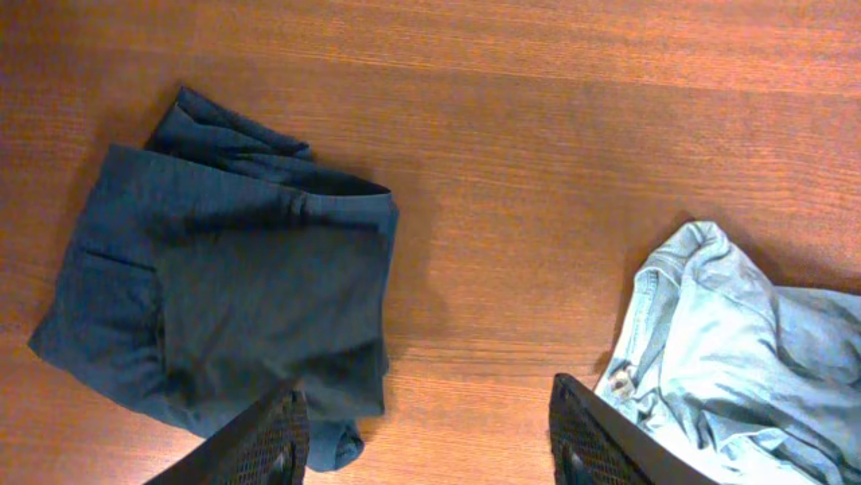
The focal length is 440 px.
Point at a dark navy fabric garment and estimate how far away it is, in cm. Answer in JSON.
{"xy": [217, 216], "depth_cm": 34.8}
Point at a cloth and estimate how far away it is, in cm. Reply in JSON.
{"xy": [731, 377], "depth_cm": 37.4}
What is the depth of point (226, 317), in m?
0.32
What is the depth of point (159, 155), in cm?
34.9
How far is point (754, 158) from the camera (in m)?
0.39
